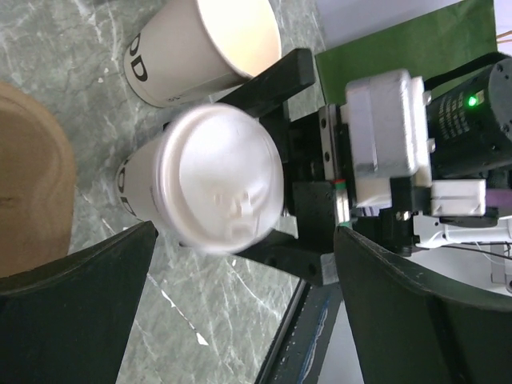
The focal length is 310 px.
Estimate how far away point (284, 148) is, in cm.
22.6
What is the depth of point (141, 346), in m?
0.26
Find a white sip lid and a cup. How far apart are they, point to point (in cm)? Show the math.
White sip lid: at (219, 180), depth ≈ 17.6 cm
Cup: at (200, 48), depth ≈ 20.2 cm
Gap across the image ≈ 8.8 cm
Depth gap = 20.2 - 17.6 = 2.6 cm
Total distance = √(gap across the image² + depth gap²) = √(8.8² + 2.6²) = 9.2 cm
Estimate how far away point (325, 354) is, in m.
0.53
